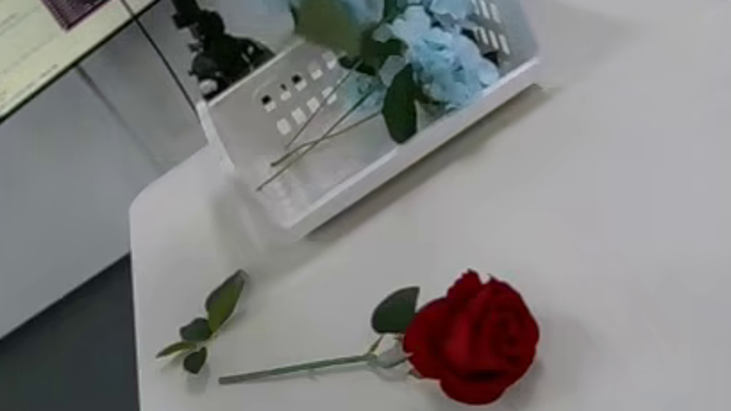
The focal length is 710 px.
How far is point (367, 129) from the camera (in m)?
0.873
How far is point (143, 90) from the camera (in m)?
2.481
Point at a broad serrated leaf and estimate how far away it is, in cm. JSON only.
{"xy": [395, 315], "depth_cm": 56.3}
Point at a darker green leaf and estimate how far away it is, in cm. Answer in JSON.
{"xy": [401, 117], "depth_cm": 71.4}
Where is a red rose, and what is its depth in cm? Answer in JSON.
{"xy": [476, 342], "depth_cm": 46.7}
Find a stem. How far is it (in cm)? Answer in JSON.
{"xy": [338, 361], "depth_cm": 60.6}
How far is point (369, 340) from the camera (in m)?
0.611
